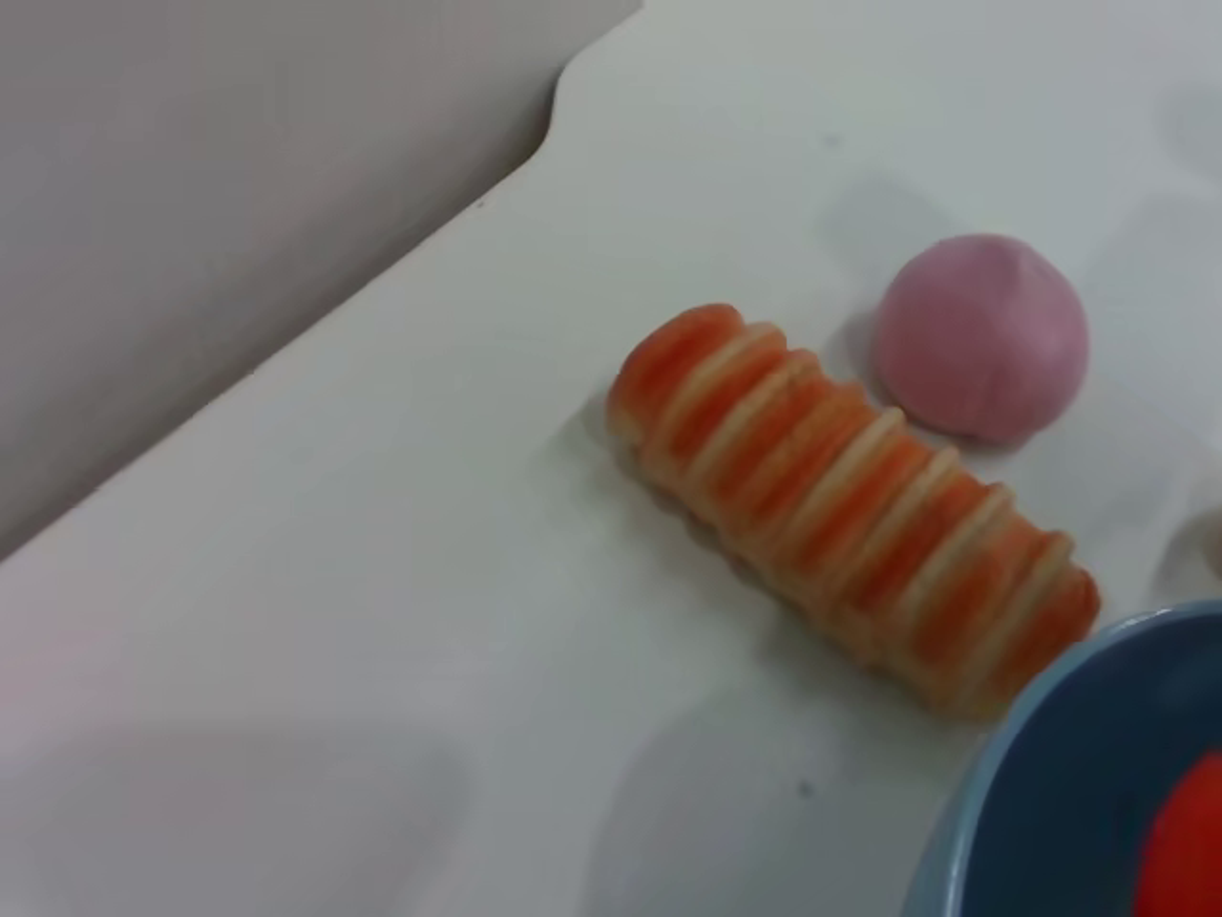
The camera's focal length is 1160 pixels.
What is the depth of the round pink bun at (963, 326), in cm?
34.5
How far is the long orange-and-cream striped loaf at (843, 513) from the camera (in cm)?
32.5
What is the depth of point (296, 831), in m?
0.278
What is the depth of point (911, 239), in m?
0.415
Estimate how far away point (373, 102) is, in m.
0.367
